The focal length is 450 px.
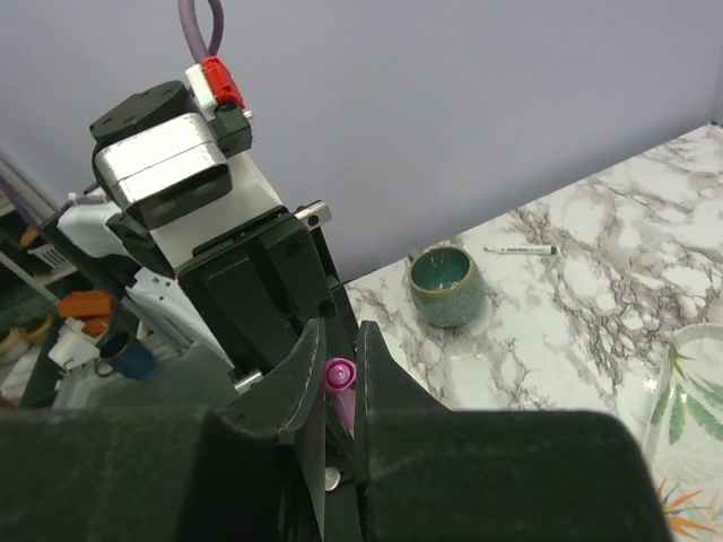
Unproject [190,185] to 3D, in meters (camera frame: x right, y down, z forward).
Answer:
(-0.066, -0.033, 0.168)

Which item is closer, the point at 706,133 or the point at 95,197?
the point at 95,197

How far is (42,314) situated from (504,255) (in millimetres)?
2570

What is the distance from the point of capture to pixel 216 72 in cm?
17.3

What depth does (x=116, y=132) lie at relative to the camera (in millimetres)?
223

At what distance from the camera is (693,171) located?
0.69 m

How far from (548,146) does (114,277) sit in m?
0.68

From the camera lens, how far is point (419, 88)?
2.102 feet

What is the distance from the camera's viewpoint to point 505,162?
750 millimetres

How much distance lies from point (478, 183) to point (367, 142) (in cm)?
21.6

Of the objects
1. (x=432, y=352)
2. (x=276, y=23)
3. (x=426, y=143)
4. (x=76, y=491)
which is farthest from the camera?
(x=426, y=143)

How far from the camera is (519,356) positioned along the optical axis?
1.903 ft

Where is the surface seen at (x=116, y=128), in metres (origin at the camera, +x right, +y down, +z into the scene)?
(-0.127, -0.074, 0.225)

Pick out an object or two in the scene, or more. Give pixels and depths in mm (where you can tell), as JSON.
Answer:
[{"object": "bowl", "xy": [445, 285]}, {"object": "tabletop", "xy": [611, 259], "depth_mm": 632}]

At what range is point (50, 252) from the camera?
6.940 ft

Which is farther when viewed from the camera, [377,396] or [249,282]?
[249,282]

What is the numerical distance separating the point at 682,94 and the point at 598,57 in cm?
19.8

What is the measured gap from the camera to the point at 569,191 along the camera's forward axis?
0.76 metres
